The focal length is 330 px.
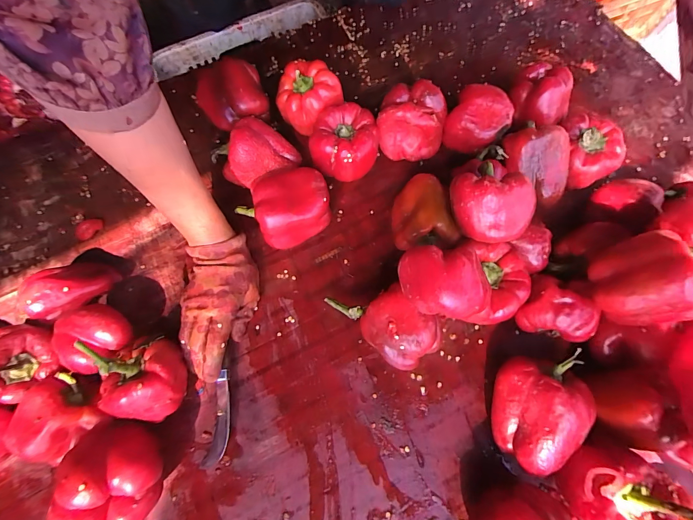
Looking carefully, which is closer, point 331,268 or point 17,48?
point 17,48

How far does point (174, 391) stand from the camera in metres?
0.34

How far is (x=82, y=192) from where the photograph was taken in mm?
464

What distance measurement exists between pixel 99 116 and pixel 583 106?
1.962 ft

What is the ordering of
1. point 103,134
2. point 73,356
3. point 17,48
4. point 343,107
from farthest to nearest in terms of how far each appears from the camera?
point 343,107 → point 73,356 → point 103,134 → point 17,48

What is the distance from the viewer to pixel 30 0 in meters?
0.19

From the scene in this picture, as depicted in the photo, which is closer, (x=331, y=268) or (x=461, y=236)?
(x=461, y=236)

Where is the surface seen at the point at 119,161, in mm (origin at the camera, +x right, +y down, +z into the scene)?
(-198, -86, 292)

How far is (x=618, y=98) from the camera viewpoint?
0.50 meters

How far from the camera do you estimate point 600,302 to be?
0.32m

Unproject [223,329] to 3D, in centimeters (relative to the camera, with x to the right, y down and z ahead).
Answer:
(-13.1, 7.4, 35.6)

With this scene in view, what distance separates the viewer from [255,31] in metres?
0.67

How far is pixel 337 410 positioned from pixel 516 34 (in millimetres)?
622

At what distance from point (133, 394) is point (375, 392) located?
24.1cm

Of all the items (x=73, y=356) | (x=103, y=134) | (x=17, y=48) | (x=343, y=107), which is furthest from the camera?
(x=343, y=107)

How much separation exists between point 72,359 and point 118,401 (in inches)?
3.19

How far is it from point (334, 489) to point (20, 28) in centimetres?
44.7

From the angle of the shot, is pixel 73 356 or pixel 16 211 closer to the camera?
pixel 73 356

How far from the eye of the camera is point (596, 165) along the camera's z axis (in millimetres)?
401

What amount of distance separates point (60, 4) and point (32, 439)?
347mm

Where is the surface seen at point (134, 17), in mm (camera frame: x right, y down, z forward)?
(-146, -167, 230)

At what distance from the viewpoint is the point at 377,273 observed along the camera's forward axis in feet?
1.38

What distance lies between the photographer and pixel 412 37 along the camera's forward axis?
0.54 meters
